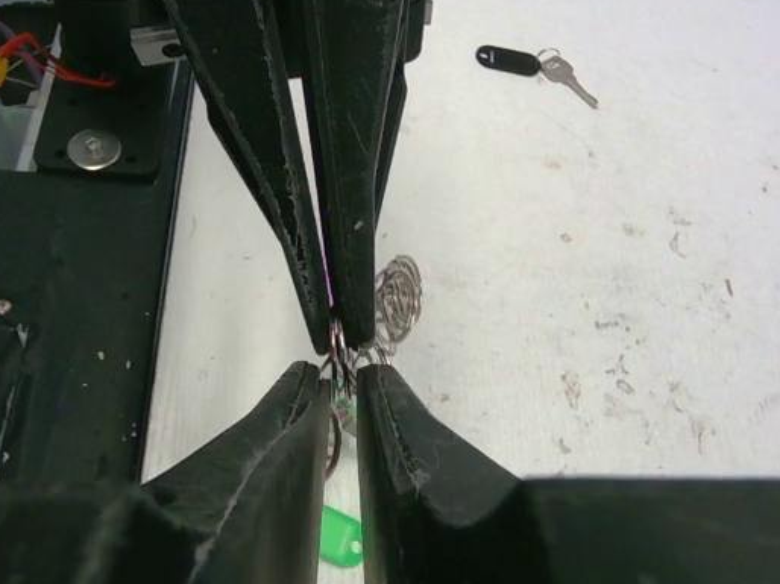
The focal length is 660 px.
Operator: how much left or right till im lined up with the green key at (337, 537)
Roughly is fine.
Robot: Left: 4 mm
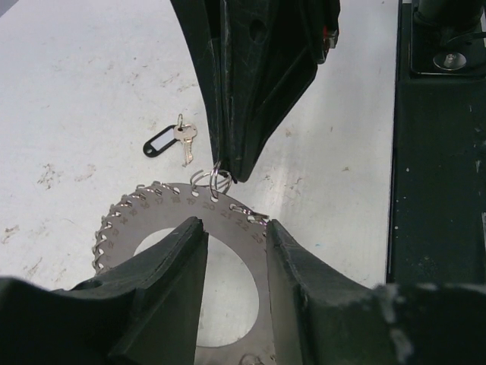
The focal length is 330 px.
Operator: how much left or right till im lined up with the black-tagged key at (162, 142)
[1] left: 86 mm [2] right: 86 mm
Robot: 1
